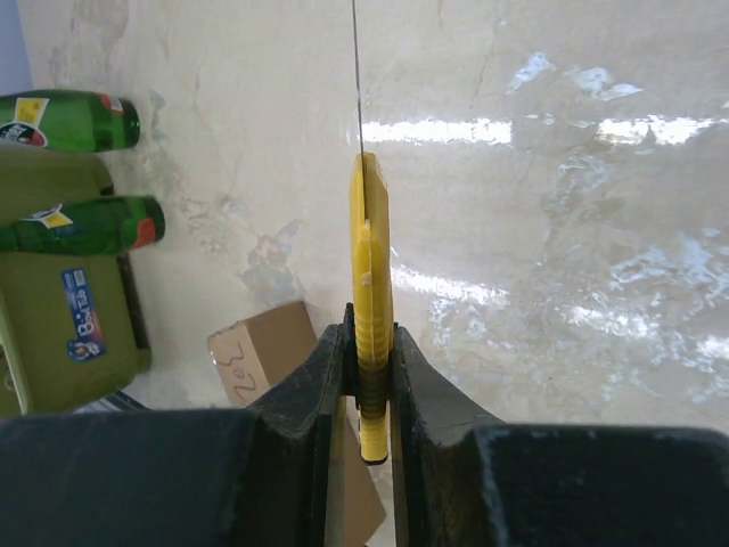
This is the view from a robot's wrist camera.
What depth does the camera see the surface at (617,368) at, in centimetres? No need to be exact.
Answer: 28 centimetres
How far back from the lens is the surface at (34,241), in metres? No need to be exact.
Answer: 0.46 metres
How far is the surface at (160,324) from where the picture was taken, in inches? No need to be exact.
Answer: 25 inches
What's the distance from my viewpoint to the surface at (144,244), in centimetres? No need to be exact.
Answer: 55 centimetres
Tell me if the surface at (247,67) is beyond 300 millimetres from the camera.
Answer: Yes
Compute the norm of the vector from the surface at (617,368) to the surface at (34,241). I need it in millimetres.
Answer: 545 millimetres
